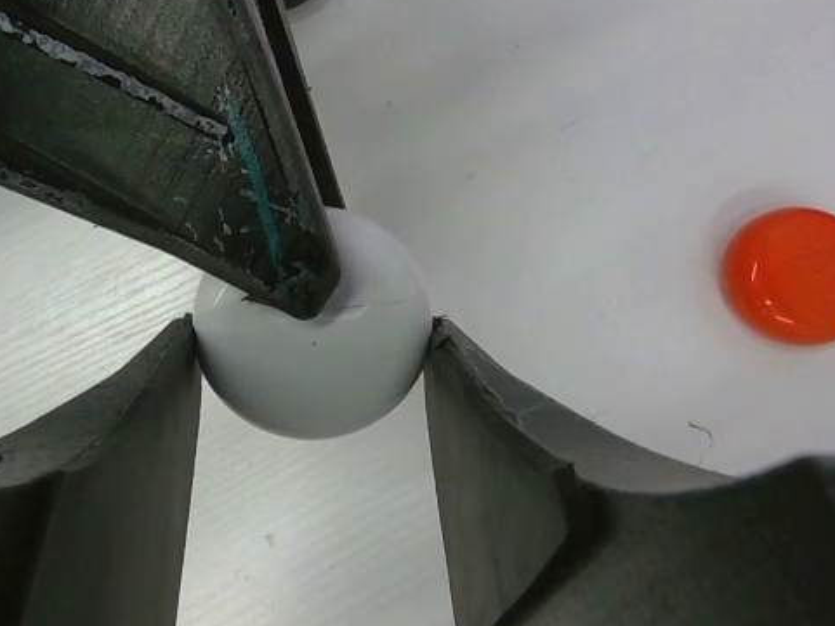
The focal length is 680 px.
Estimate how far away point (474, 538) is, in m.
0.096
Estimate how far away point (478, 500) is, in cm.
9.3
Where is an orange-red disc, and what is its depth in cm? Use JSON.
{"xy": [801, 278], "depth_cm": 22.9}
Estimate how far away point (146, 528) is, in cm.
8.8
